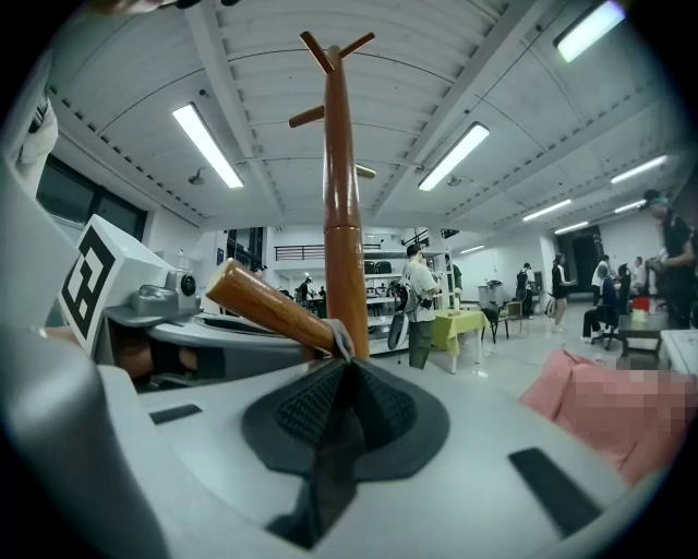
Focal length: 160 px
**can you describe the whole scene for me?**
a shiny wooden stand with pegs sticking out rises up right in front of a gripper with dark jaws. behind it is a bright indoor workspace with long ceiling lights, a table with a yellow-green cover, and several people standing or sitting around. some pink fabric sits off to the right, and a white block with a black marker is on the left.

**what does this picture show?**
a fisheye view from a gripper facing a brown wooden pole with pegs, in a big white room with people in the background.

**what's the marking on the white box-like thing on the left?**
a black and white square marker pattern

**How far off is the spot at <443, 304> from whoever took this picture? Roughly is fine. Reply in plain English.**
The distance from the camera to the spot at <443, 304> is 3.1 m.

